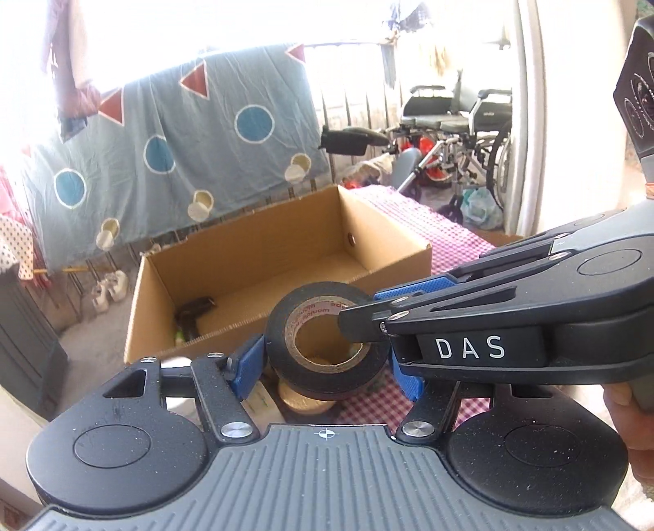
Which is the far one, the spot at x=371, y=134 or the spot at x=437, y=451?
Answer:
The spot at x=371, y=134
Say the depth of the spot at x=360, y=375. Give it in m.
Answer:
0.13 m
how much farther is the spot at x=148, y=247 compared to the spot at x=239, y=273
Give it in m.
Answer:
1.03 m
